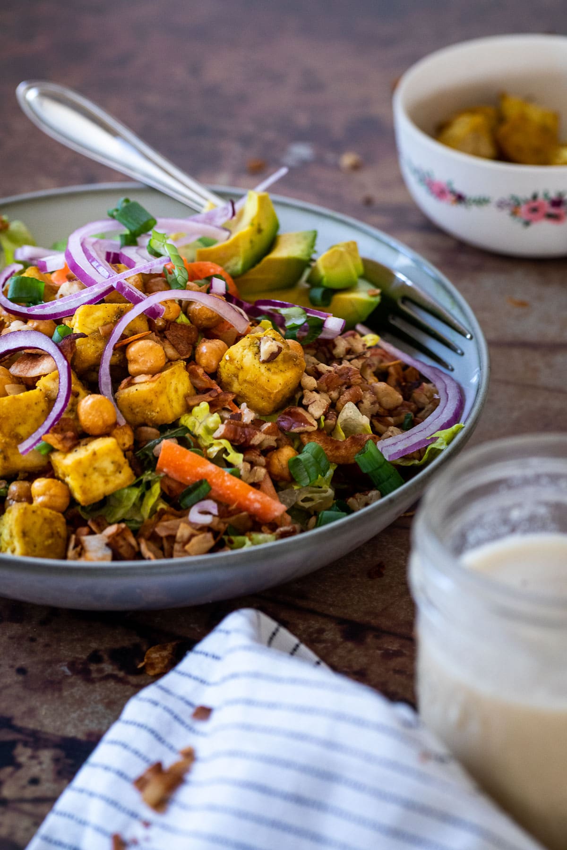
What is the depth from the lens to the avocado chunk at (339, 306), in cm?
54.2
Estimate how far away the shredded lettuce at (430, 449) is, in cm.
48.0
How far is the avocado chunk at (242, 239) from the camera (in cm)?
54.5
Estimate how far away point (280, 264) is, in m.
0.546
